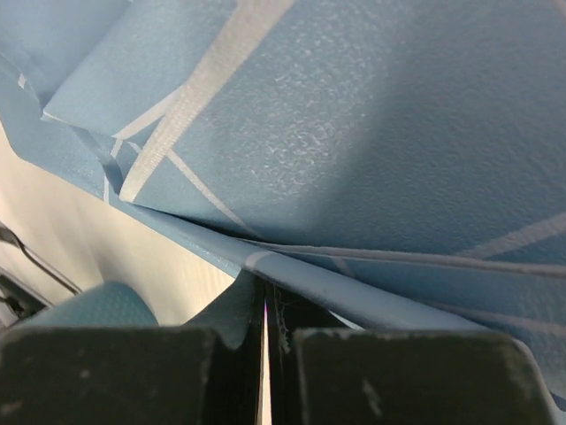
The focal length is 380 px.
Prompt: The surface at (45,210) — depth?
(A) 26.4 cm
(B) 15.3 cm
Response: (A) 26.4 cm

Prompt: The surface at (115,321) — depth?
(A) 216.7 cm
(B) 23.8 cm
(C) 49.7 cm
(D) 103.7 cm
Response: (B) 23.8 cm

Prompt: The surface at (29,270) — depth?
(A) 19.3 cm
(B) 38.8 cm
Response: (B) 38.8 cm

